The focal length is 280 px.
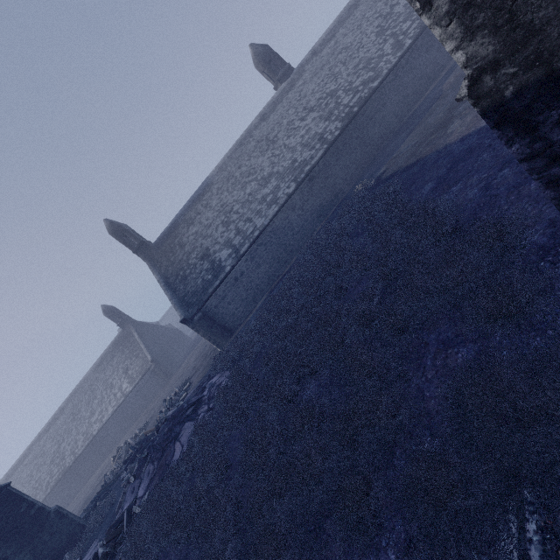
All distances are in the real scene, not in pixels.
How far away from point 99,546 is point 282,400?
386 inches

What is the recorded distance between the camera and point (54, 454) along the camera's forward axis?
36.1 meters

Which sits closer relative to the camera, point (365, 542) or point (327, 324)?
point (365, 542)

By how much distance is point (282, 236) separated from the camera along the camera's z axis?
18797mm

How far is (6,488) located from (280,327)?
640 inches

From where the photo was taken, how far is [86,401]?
3712 centimetres

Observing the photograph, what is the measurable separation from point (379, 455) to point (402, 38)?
82.9ft

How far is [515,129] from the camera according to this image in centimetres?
327

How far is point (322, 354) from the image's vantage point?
6121 mm

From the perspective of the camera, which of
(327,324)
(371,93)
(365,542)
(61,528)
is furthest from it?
(371,93)

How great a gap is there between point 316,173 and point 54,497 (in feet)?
156

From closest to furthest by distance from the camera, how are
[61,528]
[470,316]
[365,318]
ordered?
[470,316] < [365,318] < [61,528]

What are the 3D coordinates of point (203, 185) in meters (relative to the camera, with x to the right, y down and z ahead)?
(-6.49, -7.97, 23.73)

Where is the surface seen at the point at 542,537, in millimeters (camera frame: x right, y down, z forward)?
(1869, 1838, 1997)

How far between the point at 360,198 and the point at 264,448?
436 inches

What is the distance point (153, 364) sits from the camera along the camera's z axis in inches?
1332

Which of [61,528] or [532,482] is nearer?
[532,482]

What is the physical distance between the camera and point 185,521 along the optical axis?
6348 millimetres

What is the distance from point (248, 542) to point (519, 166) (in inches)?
313

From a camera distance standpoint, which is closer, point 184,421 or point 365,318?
point 365,318

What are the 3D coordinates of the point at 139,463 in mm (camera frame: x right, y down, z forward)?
(-6340, 8276, 12641)

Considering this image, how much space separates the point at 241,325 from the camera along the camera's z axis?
18484 millimetres

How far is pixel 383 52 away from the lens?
63.9 ft
